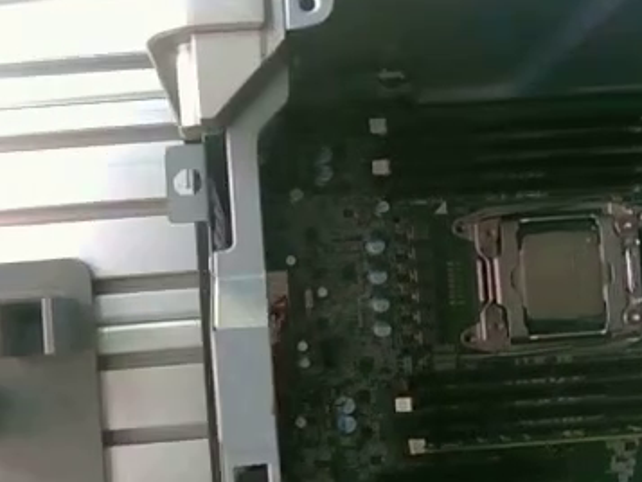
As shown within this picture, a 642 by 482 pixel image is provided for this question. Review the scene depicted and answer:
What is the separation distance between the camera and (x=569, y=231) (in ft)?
1.205

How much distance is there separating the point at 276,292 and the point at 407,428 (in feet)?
0.311

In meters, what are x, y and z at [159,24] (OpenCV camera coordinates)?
(-0.049, -0.065, 0.217)

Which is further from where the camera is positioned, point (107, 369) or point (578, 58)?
point (107, 369)

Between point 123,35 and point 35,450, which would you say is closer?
point 35,450

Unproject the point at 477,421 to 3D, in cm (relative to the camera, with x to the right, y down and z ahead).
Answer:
(7.8, 9.1, 35.4)

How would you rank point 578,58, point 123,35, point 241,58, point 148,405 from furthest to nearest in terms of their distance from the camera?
point 123,35
point 148,405
point 578,58
point 241,58

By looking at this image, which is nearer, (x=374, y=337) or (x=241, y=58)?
(x=241, y=58)

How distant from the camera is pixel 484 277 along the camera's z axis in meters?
0.362

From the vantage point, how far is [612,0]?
277 millimetres

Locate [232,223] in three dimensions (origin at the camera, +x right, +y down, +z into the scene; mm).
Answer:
(-28, -5, 224)

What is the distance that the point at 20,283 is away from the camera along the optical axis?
357 mm

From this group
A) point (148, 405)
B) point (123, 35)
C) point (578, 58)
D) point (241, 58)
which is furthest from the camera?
point (123, 35)

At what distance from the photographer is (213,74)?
21.6 cm

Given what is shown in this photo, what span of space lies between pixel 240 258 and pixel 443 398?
0.174 m

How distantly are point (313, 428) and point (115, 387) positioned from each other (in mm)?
105

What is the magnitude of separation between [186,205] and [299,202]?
14.5 cm

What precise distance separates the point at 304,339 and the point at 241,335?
15.2cm

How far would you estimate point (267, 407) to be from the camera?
201mm

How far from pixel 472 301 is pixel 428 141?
0.084 metres

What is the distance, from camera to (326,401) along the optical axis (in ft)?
1.151

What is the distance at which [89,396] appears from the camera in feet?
1.160

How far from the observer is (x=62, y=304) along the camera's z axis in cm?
33.3
